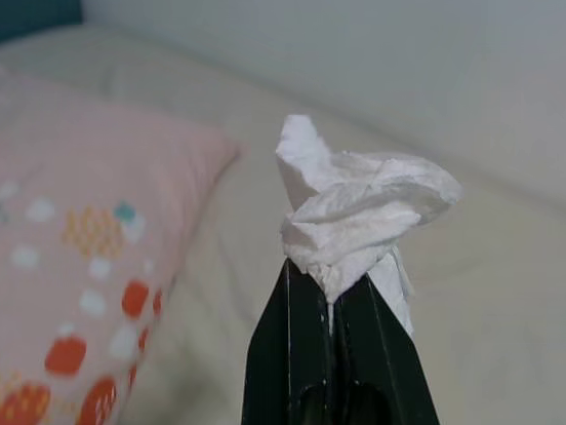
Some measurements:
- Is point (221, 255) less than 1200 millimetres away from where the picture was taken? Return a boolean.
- True
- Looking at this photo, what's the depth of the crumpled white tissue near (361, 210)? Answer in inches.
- Approximately 4 inches.
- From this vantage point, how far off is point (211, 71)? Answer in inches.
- Approximately 35 inches.
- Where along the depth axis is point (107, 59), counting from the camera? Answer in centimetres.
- Approximately 85 centimetres.
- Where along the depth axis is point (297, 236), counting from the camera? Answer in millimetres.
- Approximately 93 millimetres.
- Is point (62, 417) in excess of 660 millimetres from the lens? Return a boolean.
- False
